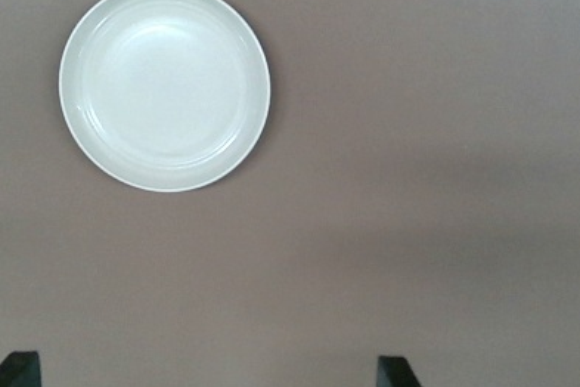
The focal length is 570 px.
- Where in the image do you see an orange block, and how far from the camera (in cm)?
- I can't find the orange block in this picture.
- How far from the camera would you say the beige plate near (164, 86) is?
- Roughly 55.8 cm
